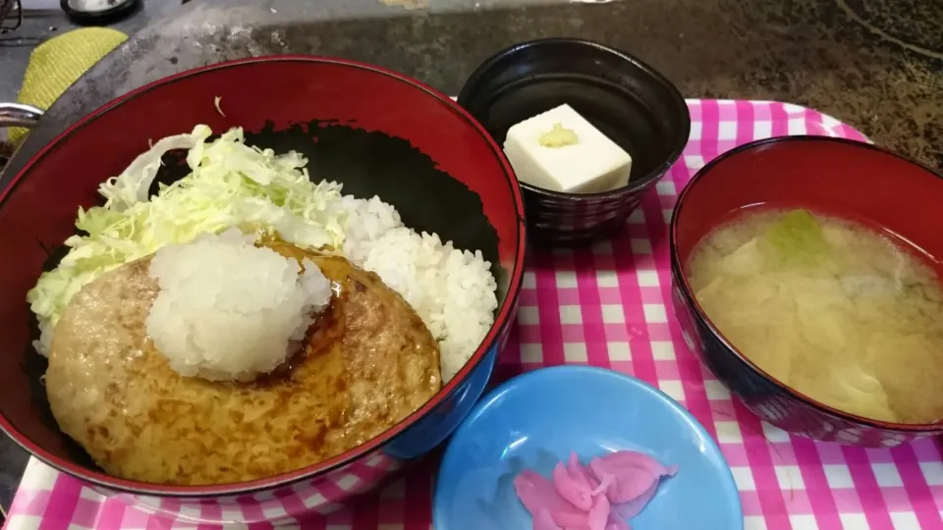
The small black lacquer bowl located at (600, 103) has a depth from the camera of 440 mm.
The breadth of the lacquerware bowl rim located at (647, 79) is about 90 mm.
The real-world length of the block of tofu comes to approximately 52 mm.
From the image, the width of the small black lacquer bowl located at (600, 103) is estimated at 88 mm.
